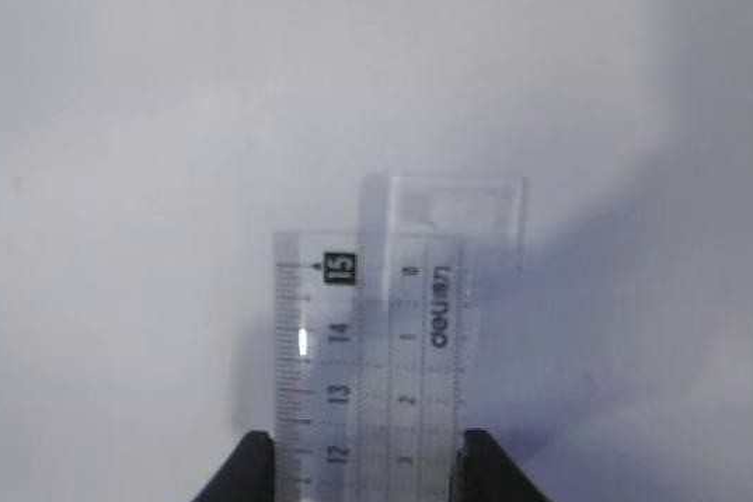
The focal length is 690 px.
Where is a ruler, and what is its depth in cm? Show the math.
Location: (370, 306)
Endpoints: (278, 452), (455, 452)
Size in the image = 455 - 278 = 177 px
Physical size ≈ 2.8 cm
Depth = focal length · physical size / size in the image = 690 · 2.8 / 177 = 10.9 cm
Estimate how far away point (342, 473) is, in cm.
10.8
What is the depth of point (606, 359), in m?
0.118
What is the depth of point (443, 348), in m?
0.103
